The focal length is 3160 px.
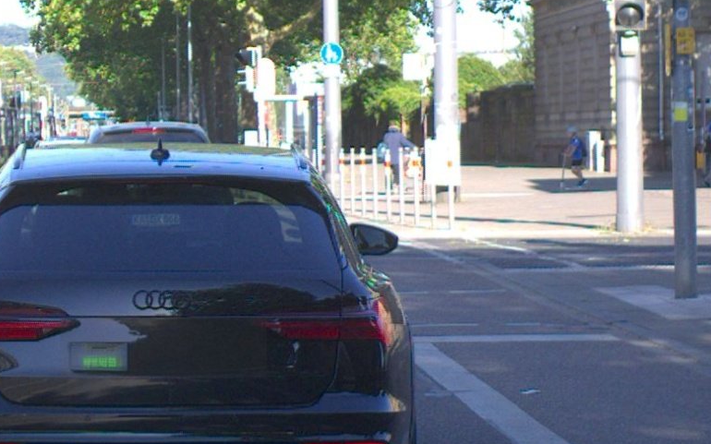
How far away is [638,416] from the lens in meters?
16.2

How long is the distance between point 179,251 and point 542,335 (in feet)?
38.1

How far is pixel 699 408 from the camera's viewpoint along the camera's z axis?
16.7 m

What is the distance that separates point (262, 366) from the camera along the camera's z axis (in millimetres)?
10445

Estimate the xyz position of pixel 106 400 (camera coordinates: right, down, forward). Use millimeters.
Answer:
(-824, 586, 10469)

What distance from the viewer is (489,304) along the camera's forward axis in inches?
1006

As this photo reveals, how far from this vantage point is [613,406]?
55.0 ft

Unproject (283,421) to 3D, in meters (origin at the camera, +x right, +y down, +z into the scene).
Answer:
(-0.24, 0.66, 10.50)

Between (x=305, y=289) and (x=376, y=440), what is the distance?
0.56m

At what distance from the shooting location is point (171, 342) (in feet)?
34.4

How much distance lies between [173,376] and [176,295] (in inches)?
10.6

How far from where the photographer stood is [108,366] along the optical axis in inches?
413

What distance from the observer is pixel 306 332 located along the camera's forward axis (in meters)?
10.5

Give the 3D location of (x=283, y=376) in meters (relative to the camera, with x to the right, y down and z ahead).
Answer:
(-0.24, 0.51, 10.54)

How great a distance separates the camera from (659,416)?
16178mm
